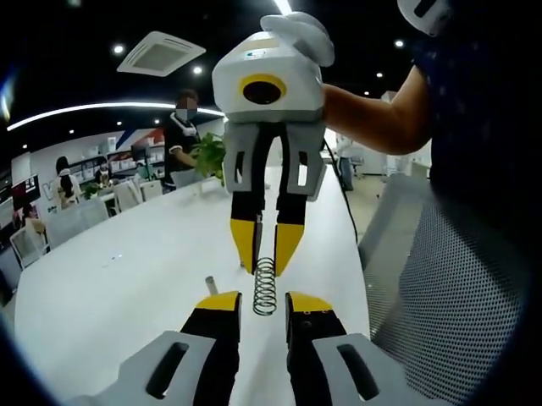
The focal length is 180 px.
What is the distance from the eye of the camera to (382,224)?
28.5cm

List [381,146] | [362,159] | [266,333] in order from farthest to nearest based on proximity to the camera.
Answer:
[362,159]
[381,146]
[266,333]

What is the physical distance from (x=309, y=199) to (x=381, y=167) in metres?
5.489

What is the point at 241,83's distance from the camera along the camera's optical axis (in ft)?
0.280

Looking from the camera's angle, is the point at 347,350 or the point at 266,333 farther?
the point at 266,333

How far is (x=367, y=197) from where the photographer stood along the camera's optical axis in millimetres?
3212

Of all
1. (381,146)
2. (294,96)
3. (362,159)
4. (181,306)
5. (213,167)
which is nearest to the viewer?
(294,96)

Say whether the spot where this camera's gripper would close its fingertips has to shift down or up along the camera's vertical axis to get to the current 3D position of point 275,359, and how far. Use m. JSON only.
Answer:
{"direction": "down", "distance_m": 0.103}

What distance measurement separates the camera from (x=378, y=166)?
14.468 feet

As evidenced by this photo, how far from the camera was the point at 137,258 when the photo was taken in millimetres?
353

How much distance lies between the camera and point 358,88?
3.615 meters

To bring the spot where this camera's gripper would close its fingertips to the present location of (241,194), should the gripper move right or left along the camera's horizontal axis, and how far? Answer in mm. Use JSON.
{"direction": "left", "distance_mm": 25}

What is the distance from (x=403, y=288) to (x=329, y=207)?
428 mm

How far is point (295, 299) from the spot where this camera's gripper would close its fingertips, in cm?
2.3

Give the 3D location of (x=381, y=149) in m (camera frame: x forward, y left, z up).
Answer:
(0.258, -0.197, 0.107)

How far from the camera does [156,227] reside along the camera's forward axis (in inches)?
21.83

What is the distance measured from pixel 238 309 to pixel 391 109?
0.344 meters

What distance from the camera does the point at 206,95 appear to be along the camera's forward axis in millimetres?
3696

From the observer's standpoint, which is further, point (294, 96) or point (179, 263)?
point (179, 263)

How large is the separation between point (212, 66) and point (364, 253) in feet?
13.282

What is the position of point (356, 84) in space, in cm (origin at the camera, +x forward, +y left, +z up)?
(342.4, -229.4, 330.7)

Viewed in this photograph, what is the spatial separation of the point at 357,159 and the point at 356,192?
1.414 m

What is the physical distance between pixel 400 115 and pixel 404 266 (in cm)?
24.8

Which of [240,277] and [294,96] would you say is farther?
[240,277]

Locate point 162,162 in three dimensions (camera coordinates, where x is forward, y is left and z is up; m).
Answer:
(3.792, 2.681, 1.179)

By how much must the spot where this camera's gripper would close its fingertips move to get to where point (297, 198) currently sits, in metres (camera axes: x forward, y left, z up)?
(0.016, -0.017, 0.067)

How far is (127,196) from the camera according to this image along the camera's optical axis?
208.5 cm
